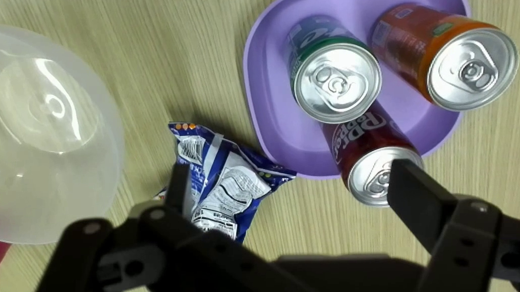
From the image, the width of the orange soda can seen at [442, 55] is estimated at 0.061 m.
